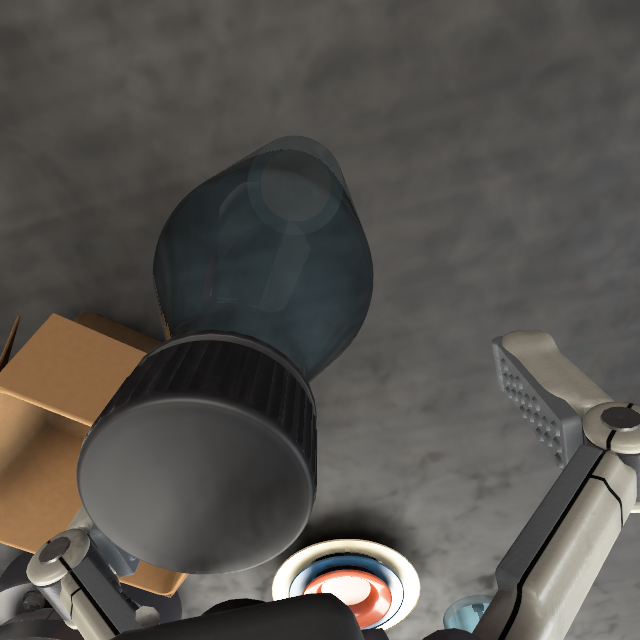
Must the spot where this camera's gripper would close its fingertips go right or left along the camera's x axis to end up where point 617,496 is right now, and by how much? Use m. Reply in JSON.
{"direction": "right", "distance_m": 0.045}

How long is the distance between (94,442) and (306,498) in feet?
0.097

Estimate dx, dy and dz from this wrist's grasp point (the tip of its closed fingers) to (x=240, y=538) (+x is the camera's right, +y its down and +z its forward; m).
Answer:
(-0.014, 0.009, -0.059)

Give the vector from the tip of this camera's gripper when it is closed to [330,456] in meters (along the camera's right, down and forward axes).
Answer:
(0.008, 0.108, 0.314)

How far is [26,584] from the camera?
448 mm

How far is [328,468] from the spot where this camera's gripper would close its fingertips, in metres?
0.343

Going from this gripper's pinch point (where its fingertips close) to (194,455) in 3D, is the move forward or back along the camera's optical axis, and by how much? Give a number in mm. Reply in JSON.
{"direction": "back", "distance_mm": 66}

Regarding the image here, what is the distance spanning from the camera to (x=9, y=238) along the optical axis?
1.162 ft

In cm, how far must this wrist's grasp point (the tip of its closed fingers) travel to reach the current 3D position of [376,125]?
25.4

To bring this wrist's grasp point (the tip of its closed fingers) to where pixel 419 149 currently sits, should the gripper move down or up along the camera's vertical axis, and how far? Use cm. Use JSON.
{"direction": "up", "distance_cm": 14.5}

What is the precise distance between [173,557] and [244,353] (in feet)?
0.108

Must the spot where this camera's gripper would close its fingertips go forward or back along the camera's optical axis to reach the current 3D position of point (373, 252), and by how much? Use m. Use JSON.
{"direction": "forward", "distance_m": 0.231}

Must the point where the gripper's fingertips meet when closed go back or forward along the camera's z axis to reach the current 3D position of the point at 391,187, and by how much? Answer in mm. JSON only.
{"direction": "forward", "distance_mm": 211}

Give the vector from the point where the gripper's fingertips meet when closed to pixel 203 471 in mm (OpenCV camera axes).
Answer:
(-18, -2, -65)

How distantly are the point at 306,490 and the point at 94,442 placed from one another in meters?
0.029

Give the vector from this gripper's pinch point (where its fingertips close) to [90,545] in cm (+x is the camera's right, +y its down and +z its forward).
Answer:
(-5.0, 2.4, -3.1)

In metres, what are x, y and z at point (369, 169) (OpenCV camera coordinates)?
(0.036, -0.109, 0.333)

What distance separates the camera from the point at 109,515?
0.217 feet

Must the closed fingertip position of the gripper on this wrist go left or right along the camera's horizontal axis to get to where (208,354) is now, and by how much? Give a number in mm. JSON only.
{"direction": "left", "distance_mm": 18}

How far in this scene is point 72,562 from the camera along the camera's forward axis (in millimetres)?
91
